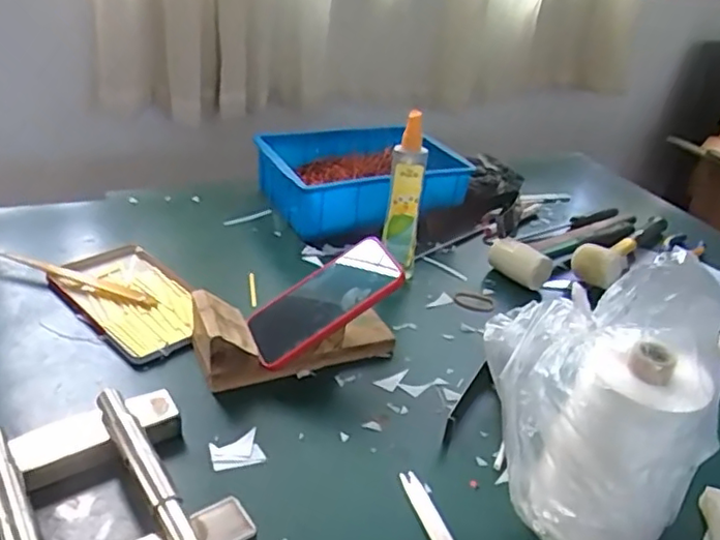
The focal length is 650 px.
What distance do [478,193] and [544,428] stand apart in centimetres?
58.7

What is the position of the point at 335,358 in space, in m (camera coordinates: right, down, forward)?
(-0.025, 0.092, 0.676)

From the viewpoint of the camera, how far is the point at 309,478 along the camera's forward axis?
1.841ft

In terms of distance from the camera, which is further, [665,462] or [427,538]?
[427,538]

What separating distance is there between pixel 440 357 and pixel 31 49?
0.878m

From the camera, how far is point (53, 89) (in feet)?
3.677

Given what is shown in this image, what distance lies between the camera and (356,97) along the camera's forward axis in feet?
4.139

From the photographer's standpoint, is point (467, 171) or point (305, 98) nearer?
point (467, 171)

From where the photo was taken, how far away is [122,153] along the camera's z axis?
45.72 inches

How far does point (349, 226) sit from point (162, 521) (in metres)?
0.481

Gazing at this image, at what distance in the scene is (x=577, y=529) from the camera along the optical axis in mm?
498

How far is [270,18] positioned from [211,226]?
0.473 meters

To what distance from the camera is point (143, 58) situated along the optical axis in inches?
43.98

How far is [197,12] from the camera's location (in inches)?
42.41

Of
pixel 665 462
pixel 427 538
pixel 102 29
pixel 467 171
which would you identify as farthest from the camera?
pixel 102 29

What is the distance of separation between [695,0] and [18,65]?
5.896 feet

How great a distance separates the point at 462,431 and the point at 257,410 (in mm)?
199

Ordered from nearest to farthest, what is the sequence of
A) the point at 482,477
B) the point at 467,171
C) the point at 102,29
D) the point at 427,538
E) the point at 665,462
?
the point at 665,462 < the point at 427,538 < the point at 482,477 < the point at 467,171 < the point at 102,29

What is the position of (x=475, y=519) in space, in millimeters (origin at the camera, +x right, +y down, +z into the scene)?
(97, 209, 546)

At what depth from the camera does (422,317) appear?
775 millimetres

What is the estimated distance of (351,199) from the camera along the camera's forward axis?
2.812 feet

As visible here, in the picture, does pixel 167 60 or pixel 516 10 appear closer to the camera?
pixel 167 60

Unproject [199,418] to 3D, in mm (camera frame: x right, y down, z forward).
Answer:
(-146, 135, 592)
